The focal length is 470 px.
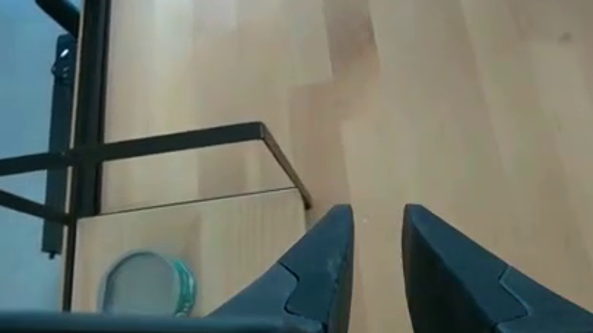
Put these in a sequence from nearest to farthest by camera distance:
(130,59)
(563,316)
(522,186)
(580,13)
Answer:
(563,316) < (522,186) < (580,13) < (130,59)

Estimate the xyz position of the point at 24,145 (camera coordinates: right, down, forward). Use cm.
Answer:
(-87.5, -7.0, 158.1)

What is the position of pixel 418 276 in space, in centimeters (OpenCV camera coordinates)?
(2.3, 2.1, 8.9)

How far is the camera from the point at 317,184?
44.2 centimetres

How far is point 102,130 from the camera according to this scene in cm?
50.2

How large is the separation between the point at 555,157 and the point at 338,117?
0.202 m

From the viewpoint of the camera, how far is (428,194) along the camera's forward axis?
1.375 ft

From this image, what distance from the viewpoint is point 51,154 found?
29.1 centimetres

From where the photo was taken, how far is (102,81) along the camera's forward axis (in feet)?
1.710

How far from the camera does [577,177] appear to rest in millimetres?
399

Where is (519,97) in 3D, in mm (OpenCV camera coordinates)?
(211, -66, 430)

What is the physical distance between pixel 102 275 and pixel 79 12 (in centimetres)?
33.6

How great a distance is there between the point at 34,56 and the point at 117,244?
5.084 feet

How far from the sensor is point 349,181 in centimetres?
43.7

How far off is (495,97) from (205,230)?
0.292 meters

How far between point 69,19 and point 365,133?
393 mm

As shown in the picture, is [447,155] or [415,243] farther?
[447,155]

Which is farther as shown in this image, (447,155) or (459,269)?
(447,155)

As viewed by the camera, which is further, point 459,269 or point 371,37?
point 371,37

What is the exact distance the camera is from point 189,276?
0.383 m

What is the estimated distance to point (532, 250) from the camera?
388mm

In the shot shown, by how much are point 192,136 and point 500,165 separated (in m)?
0.280

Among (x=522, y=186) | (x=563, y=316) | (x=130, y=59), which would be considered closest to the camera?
(x=563, y=316)
